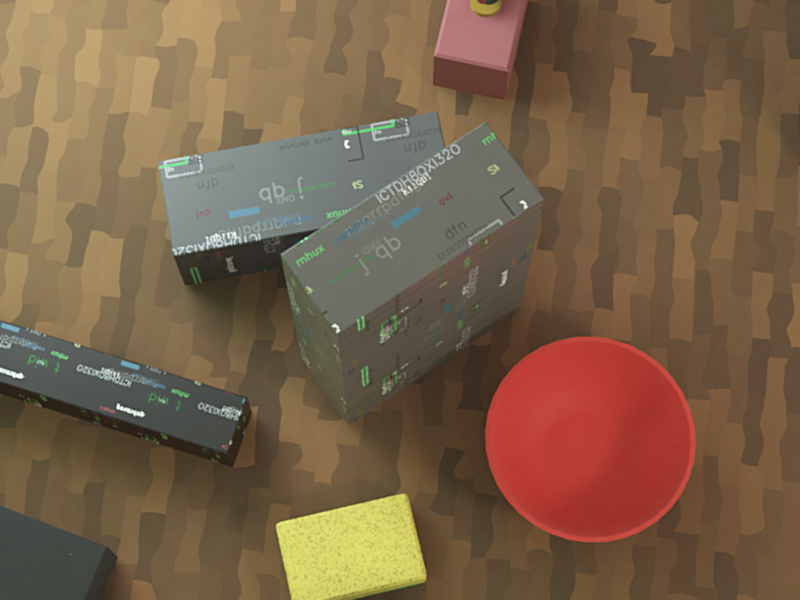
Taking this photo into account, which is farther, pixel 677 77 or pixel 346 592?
pixel 677 77

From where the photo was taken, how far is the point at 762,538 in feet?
3.95

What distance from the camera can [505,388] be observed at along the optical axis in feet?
3.90

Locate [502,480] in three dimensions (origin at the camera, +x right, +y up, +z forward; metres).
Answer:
(0.067, -0.118, 1.174)

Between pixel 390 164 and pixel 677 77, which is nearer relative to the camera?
pixel 390 164

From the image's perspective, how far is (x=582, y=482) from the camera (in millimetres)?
1212

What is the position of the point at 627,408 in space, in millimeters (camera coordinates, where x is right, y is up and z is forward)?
(154, -73, 1221)

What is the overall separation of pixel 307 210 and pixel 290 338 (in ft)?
0.32

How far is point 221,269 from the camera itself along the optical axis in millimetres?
1238

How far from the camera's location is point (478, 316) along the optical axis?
118.8cm

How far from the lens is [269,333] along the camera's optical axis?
1.25m

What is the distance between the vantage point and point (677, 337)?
49.04 inches

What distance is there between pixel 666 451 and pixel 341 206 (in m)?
0.27

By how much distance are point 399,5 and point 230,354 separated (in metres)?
0.29

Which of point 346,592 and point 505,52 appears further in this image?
point 505,52

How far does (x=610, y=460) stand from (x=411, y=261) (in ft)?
0.89

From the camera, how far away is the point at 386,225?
1.03 meters
